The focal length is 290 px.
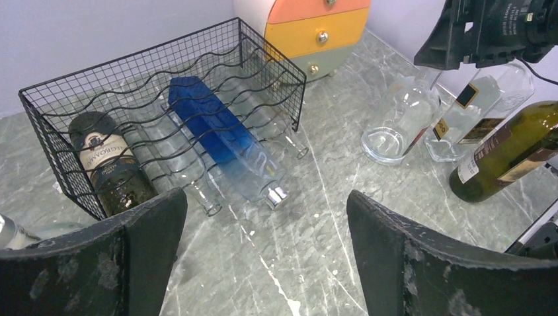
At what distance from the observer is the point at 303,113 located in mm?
618

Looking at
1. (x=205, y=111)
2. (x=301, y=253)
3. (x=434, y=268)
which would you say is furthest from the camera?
(x=205, y=111)

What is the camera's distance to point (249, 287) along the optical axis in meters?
0.412

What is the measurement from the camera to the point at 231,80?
0.631 meters

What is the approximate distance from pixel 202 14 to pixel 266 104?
0.823ft

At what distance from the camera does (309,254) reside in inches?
17.61

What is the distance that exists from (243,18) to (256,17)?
0.062 metres

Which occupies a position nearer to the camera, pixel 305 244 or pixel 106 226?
pixel 106 226

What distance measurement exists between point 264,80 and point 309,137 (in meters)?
0.161

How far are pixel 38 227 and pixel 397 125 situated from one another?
1.965ft

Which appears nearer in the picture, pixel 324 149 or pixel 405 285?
pixel 405 285

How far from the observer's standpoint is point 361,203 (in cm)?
12.6

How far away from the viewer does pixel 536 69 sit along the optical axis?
1.909 ft

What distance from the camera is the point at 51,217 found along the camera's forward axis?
1.455 feet

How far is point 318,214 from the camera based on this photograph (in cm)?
48.8

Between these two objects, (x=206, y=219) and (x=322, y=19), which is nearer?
(x=206, y=219)

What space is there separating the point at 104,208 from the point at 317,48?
471 mm

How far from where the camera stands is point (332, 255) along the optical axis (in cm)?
45.0

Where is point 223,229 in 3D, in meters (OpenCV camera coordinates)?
(-0.090, 0.115, 0.458)

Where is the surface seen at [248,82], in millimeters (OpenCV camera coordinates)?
(-66, -165, 631)

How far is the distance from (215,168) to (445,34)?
403 mm

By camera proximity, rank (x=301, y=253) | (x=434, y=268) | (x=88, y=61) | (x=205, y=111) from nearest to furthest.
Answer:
1. (x=434, y=268)
2. (x=301, y=253)
3. (x=205, y=111)
4. (x=88, y=61)

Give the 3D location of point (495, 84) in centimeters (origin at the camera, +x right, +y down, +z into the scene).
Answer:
(33.3, -11.2, 43.6)
